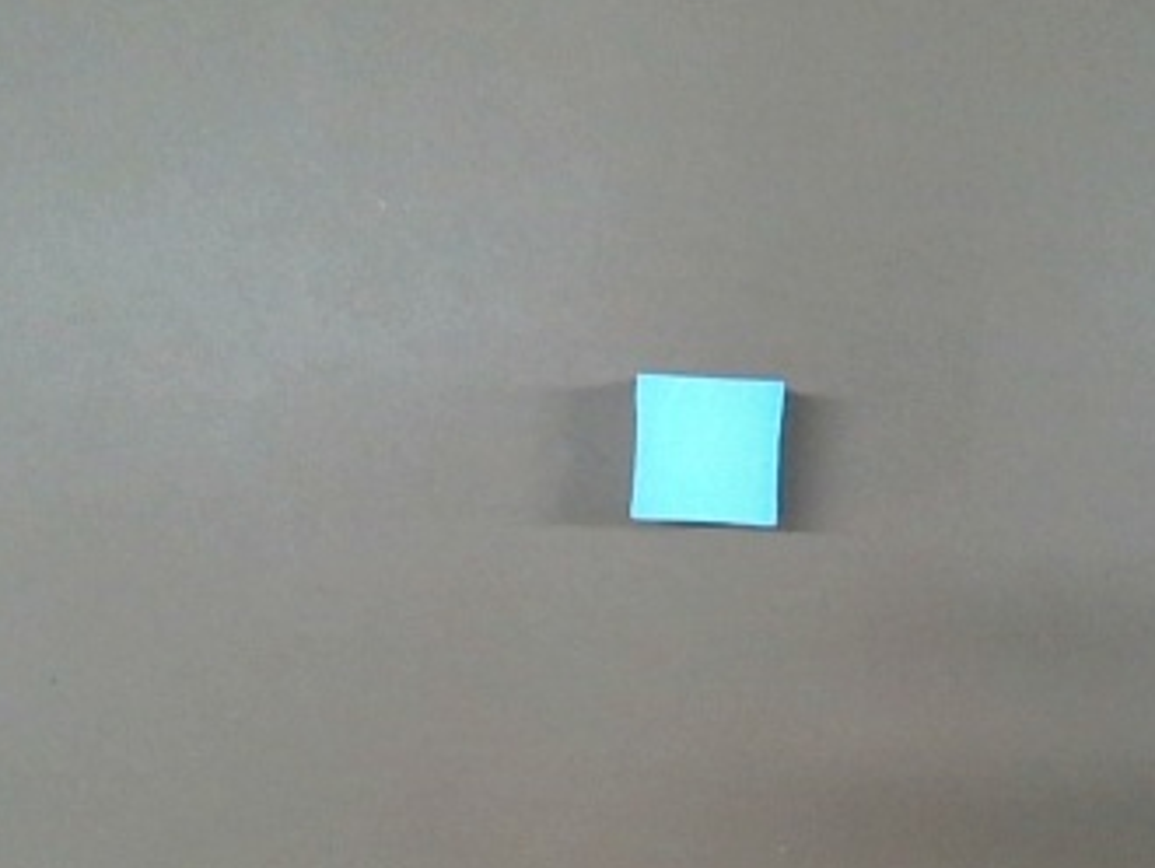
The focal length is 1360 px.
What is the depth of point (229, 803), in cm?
64.4
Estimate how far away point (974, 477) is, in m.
0.615
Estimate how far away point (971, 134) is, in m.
0.596
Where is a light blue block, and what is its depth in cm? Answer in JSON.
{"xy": [712, 432], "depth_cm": 55.7}
